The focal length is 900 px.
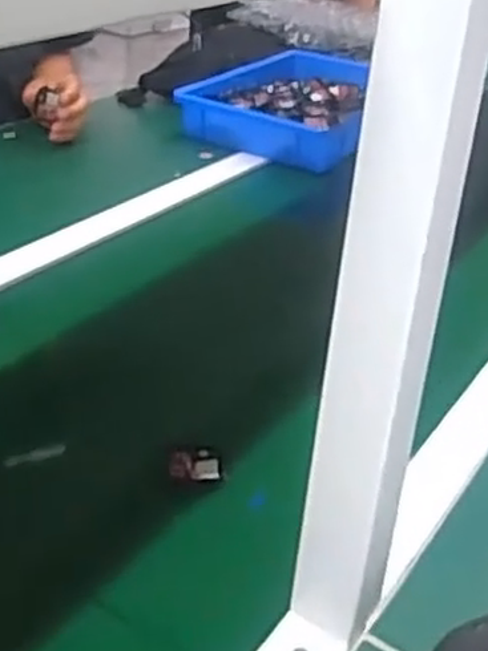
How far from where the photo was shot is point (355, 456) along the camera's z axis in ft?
1.54

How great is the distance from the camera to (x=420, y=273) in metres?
0.41

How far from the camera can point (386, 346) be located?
1.417ft

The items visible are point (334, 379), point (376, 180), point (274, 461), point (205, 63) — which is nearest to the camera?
point (376, 180)

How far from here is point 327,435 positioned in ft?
1.56

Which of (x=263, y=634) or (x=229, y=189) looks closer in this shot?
(x=263, y=634)

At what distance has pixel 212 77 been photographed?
52.80 inches

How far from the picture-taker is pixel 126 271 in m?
1.01

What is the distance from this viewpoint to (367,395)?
449mm

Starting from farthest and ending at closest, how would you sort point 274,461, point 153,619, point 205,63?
point 205,63, point 274,461, point 153,619

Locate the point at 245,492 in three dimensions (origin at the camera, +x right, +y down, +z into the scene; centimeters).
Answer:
(0.1, 11.0, 62.3)

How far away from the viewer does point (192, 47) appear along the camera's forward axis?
1.38 meters

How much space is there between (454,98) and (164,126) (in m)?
1.00

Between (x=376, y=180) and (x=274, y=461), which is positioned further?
(x=274, y=461)

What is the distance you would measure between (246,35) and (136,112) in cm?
23.3

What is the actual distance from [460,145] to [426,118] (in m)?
0.03

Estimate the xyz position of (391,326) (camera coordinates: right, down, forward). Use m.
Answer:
(0.069, 0.000, 0.425)

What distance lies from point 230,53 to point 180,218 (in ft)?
1.55

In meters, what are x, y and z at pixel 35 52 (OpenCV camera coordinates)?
(-0.326, -0.424, 1.353)

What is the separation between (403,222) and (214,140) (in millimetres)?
839

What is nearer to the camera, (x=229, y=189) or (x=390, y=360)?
(x=390, y=360)

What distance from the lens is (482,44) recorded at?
0.37 m
